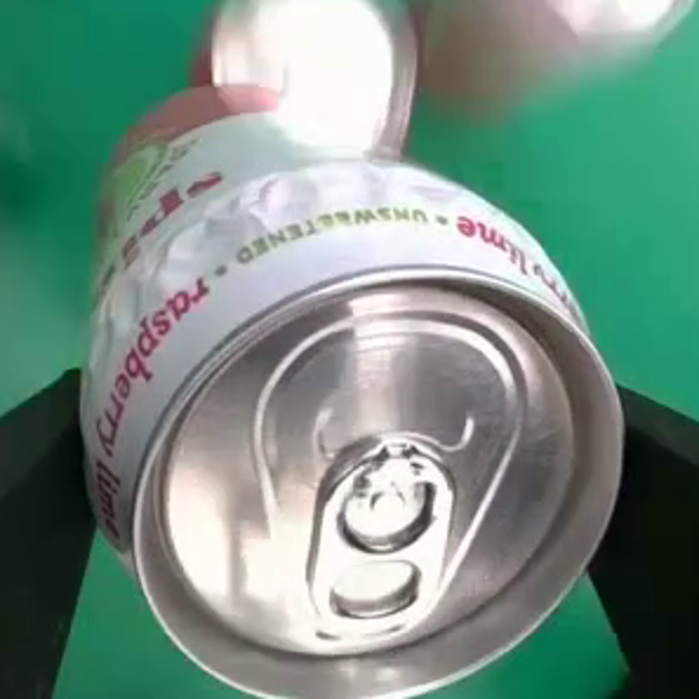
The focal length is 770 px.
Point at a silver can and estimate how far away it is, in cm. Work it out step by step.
Position in the image: (354, 422)
Edge pixels: (85, 375), (620, 435)
Span in the image = √((620 − 85)² + (435 − 375)²) = 538 px
Actual span ≈ 6.0 cm
Distance from the camera = focal length × actual span / span in the image = 770 × 6.0 / 538 = 8.6 cm
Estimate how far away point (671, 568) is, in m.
0.08
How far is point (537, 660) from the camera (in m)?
0.34
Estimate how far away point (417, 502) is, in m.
0.08
